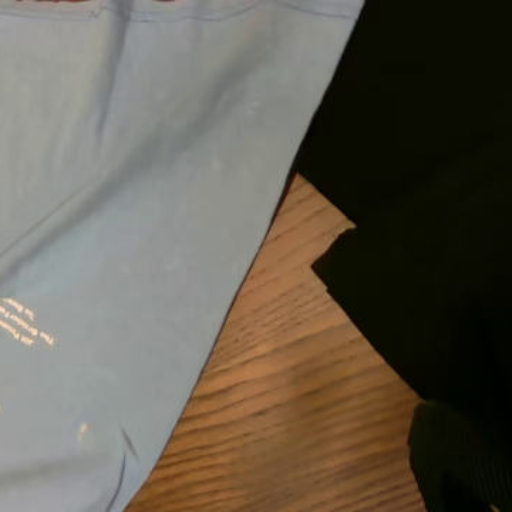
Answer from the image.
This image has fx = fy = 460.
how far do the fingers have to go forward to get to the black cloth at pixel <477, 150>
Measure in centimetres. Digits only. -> 15.9
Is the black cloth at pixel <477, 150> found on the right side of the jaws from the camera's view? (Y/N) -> Y
